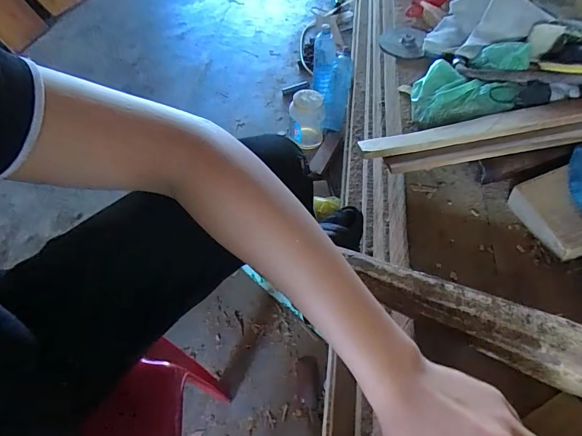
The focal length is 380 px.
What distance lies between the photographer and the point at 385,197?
23.40 inches

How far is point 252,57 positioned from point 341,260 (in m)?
1.698

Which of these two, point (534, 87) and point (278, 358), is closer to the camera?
point (534, 87)

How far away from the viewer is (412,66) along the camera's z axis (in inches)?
23.39

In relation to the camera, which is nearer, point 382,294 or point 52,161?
point 52,161

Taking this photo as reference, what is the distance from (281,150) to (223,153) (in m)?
0.100

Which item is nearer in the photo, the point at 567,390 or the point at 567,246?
the point at 567,390

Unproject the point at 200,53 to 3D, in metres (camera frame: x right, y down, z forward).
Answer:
(-0.433, -0.795, 1.853)

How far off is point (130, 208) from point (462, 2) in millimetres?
610

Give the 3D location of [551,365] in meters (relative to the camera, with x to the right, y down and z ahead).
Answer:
(0.210, 0.119, 0.288)

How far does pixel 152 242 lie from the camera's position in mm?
385

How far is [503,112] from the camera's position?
46.7 centimetres

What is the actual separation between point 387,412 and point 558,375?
0.156 metres

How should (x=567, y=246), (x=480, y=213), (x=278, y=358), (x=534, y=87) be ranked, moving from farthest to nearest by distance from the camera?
1. (x=278, y=358)
2. (x=534, y=87)
3. (x=480, y=213)
4. (x=567, y=246)

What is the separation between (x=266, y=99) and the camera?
160.3 cm

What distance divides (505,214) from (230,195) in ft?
1.071

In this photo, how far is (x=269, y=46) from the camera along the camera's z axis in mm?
1845

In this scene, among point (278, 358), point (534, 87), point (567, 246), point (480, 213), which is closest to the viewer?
point (567, 246)

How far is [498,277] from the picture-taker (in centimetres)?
37.6

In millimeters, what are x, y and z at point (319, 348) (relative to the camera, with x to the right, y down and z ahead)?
(72, 330, 951)

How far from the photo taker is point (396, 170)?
0.427 metres

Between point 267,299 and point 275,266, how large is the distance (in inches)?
30.41

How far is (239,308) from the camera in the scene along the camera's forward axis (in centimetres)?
102.4
